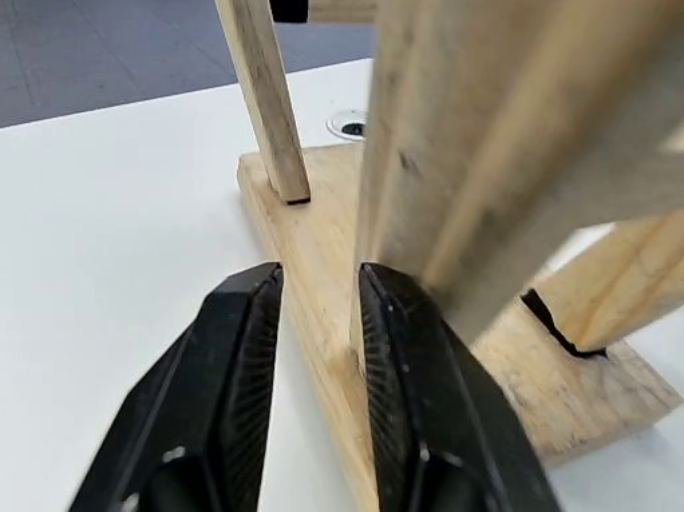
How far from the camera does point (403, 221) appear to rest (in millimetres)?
84

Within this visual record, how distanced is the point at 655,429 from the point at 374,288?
193mm

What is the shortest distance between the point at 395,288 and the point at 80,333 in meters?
0.201

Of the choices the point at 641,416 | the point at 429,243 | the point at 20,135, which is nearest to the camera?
the point at 429,243

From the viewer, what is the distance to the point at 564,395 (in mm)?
177

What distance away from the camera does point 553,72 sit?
6.4 centimetres

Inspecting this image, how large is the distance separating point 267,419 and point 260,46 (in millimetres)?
170

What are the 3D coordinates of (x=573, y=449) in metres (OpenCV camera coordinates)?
(0.094, 0.079, 0.168)

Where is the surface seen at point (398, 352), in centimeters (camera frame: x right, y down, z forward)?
(0.9, 1.5, 6.4)

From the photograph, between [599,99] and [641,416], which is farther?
[641,416]

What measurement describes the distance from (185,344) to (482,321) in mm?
64

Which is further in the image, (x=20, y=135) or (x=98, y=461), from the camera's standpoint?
(x=20, y=135)

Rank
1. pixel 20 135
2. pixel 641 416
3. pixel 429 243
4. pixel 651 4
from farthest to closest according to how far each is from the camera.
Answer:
pixel 20 135, pixel 641 416, pixel 429 243, pixel 651 4

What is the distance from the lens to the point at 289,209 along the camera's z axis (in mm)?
245

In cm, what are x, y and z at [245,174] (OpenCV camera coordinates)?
(-6.5, -5.5, 26.8)

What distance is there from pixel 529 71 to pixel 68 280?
0.257 meters

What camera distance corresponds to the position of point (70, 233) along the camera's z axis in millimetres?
261

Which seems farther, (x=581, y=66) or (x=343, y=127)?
(x=343, y=127)

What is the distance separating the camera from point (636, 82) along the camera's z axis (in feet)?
0.195

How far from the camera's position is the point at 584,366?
0.188 metres

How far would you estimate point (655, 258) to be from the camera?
14.6cm

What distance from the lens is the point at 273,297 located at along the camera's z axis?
0.270 ft

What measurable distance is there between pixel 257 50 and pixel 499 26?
0.498ft
